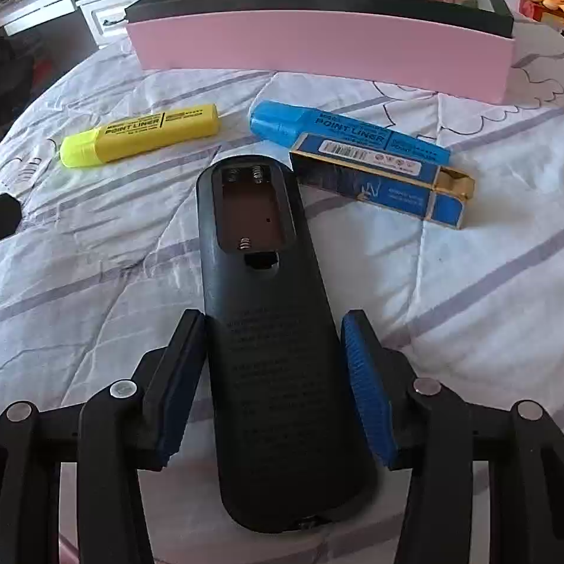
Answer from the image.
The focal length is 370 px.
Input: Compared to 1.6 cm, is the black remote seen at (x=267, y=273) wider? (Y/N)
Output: Y
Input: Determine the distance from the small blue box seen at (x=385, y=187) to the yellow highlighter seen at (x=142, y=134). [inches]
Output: They're about 5 in apart.
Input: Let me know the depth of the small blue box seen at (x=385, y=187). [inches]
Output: Around 6 in.
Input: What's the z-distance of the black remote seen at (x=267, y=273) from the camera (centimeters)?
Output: 12 cm.
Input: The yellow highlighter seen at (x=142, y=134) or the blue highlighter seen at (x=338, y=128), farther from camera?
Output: Probably the yellow highlighter.
